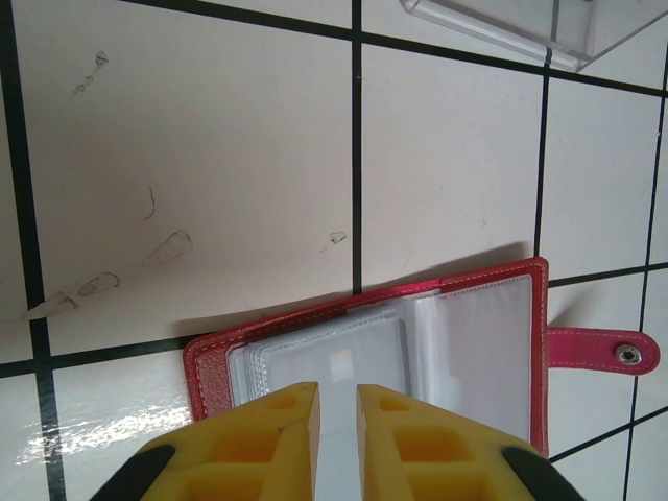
What is the projected distance from the fingertips to the red card holder at (x=627, y=352) along the approach direction? Report lengths in m.
around 0.083 m
How far the fingers are from the wallet at (x=464, y=343)? Report lengths in m.
around 0.096 m
You're trying to reach the red card holder at (x=627, y=352). Move left or right?
right
